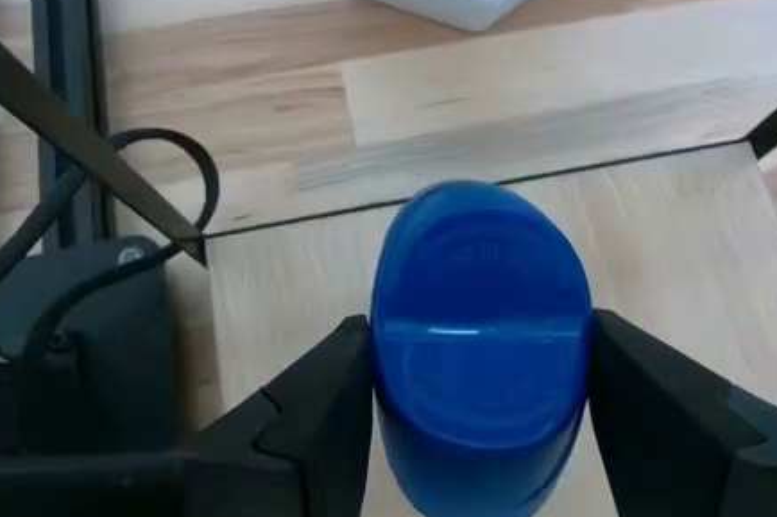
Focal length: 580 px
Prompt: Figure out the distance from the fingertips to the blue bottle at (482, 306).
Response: The blue bottle at (482, 306) is 14 millimetres away.

